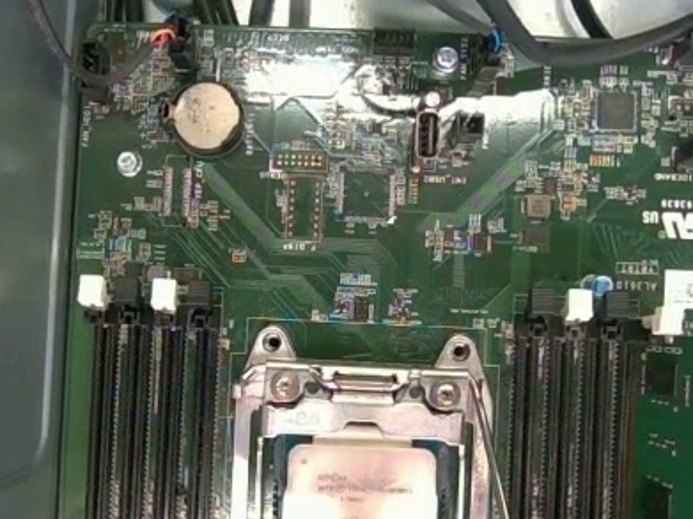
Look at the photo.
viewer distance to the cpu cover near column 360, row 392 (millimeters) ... 202
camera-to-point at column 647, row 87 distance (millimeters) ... 217
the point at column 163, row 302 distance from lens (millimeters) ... 192
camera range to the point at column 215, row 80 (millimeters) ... 216
